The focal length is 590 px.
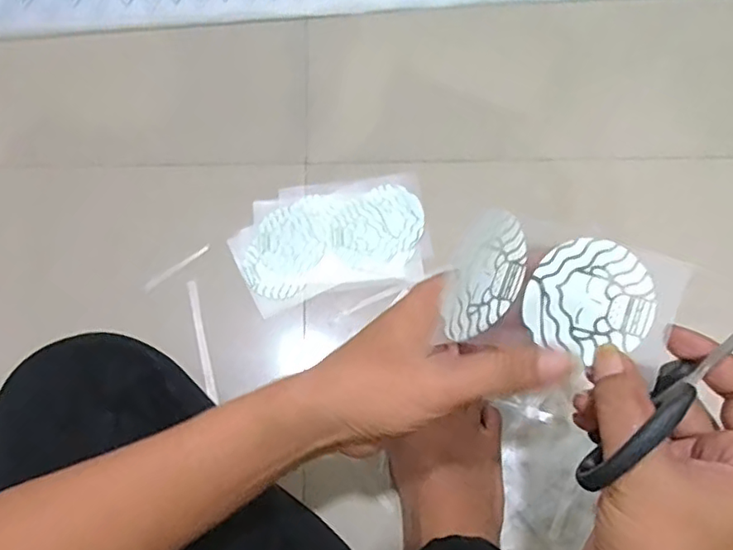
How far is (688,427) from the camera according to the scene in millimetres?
322

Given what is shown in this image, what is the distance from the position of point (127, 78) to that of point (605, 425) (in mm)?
551

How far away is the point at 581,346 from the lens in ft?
1.076

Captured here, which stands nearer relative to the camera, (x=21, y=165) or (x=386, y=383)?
(x=386, y=383)

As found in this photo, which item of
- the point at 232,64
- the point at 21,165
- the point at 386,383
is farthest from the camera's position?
the point at 232,64

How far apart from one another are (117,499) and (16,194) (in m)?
0.390

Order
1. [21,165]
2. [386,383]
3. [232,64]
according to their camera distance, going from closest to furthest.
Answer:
[386,383] → [21,165] → [232,64]

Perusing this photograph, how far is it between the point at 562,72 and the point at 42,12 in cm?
56.4

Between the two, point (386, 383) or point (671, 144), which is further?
point (671, 144)

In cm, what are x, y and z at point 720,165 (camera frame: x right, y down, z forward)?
(34.8, -10.8, 60.2)

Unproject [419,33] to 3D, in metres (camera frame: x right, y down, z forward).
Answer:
(0.053, -0.248, 0.612)

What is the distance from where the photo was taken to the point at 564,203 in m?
0.550

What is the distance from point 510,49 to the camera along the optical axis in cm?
60.8

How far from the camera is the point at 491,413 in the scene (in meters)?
0.529

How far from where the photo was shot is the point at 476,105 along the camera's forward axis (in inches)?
23.97

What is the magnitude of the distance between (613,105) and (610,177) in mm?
75

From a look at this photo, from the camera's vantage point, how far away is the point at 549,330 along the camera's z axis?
0.329 meters

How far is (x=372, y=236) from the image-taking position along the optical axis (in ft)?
1.912

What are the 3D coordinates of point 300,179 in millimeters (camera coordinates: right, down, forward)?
(-67, -97, 599)

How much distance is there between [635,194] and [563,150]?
84 millimetres

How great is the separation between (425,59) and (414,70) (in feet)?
0.052

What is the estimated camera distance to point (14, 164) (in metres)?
0.567
